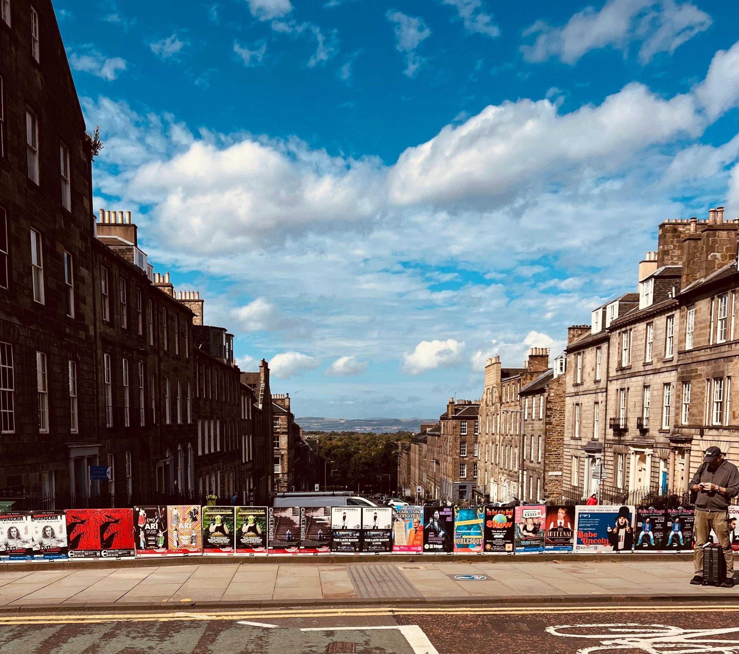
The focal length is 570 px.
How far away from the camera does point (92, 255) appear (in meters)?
22.7

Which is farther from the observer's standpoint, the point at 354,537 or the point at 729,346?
the point at 729,346

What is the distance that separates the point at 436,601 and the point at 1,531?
34.0 feet

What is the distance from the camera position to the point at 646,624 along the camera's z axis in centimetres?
958

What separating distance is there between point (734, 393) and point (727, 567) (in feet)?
45.9

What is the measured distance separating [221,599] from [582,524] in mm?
9355

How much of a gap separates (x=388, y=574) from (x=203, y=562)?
180 inches

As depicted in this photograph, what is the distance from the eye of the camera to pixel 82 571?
13289 mm

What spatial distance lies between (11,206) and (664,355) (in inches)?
1167

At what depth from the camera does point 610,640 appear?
28.7 feet

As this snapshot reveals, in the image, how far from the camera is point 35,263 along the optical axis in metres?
18.3

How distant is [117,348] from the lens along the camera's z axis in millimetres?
24875

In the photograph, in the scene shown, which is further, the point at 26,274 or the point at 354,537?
the point at 26,274

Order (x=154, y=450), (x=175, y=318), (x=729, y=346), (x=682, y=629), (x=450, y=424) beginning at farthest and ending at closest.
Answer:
1. (x=450, y=424)
2. (x=175, y=318)
3. (x=154, y=450)
4. (x=729, y=346)
5. (x=682, y=629)

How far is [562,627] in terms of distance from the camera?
9.40 metres

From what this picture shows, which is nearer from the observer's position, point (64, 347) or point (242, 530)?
point (242, 530)

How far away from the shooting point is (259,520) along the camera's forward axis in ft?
47.5

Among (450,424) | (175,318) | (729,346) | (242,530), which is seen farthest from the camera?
(450,424)

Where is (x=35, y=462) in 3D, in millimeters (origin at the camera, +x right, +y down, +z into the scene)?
(-10058, 4074, 17250)

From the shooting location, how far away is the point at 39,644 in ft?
28.0

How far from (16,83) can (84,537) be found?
1357cm

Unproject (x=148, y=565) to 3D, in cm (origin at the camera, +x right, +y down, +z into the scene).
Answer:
(-528, 572, 1369)

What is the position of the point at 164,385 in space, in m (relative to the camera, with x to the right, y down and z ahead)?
(-11.18, 3.19, 31.25)
